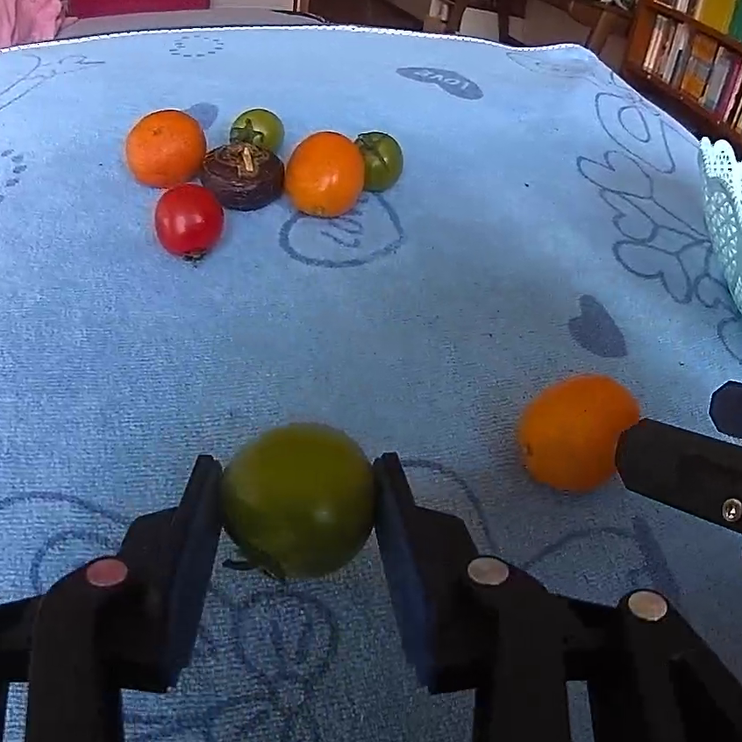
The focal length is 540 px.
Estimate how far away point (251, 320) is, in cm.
20.0
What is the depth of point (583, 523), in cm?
15.2
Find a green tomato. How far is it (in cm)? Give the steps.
Location: (382, 154)
Opposite edges: (375, 131), (387, 189)
Span in pixels = sqrt((387 - 375)^2 + (189 - 131)^2) = 59 px
Actual span ≈ 3.0 cm
Distance = focal length * actual span / span in pixels = 540 * 3.0 / 59 = 27.5 cm
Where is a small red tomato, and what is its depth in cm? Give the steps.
Location: (188, 213)
Opposite edges: (162, 195), (213, 246)
Span in pixels = sqrt((213 - 162)^2 + (246 - 195)^2) = 72 px
Actual span ≈ 3.0 cm
Distance = focal length * actual span / span in pixels = 540 * 3.0 / 72 = 22.5 cm
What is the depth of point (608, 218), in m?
0.28
